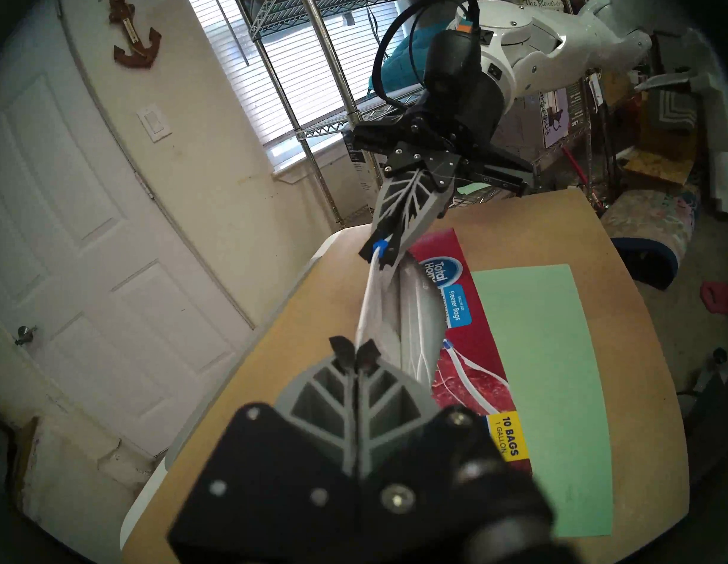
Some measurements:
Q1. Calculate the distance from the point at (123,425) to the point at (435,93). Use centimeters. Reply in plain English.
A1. Measured point to point, the point at (123,425) and the point at (435,93) are 164.0 cm apart.

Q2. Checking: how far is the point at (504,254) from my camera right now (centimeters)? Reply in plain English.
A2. Relative to the camera, the point at (504,254) sits at a depth of 37.8 cm.

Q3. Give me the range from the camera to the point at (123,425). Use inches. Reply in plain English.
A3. The distance between the lens and the point at (123,425) is 42.8 in.

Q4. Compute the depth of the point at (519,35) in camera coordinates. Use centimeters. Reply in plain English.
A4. From the lens, the point at (519,35) is about 22.1 cm away.

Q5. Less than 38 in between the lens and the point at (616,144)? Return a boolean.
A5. false

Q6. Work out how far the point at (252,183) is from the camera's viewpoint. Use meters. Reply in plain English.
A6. The camera is separated from the point at (252,183) by 1.031 m.

